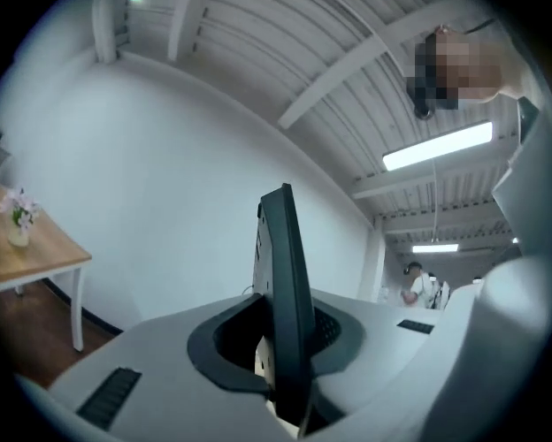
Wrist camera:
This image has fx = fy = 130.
* **est. distance the surface at [173, 291] to the surface at [345, 192]:** 2.61 m.
* **true distance the surface at [364, 107] to the surface at [327, 279]:** 2.34 m.
* **lens-to-surface at [189, 134] distance:** 1.02 m.
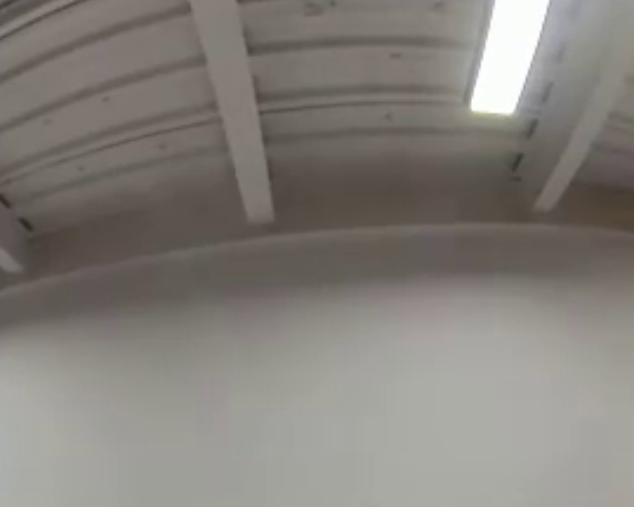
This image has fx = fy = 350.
* **est. distance the surface at [295, 293] to the surface at [218, 241]:** 0.55 m.
* **true distance the surface at [305, 225] to the surface at [484, 279]:** 1.05 m.
* **lens-to-surface at [218, 241] distance:** 2.06 m.
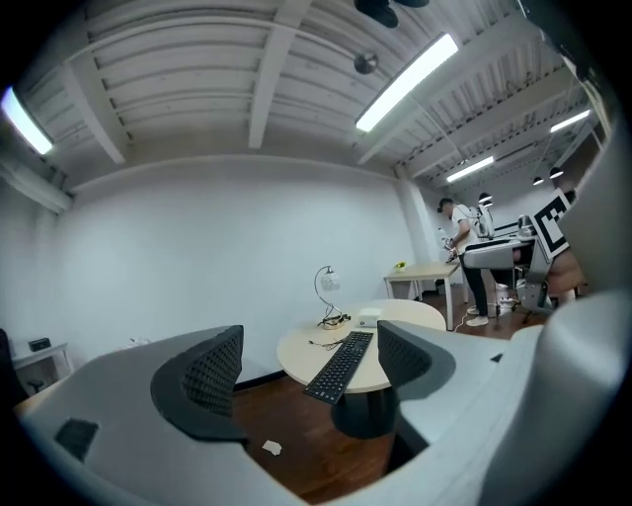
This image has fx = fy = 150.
* **est. distance the surface at [327, 275] to the surface at [438, 240]:** 3.75 m.
* **true distance the surface at [199, 141] to the surface at [226, 210]:** 0.96 m.
* **lens-to-surface at [199, 141] distance:** 1.25 m.
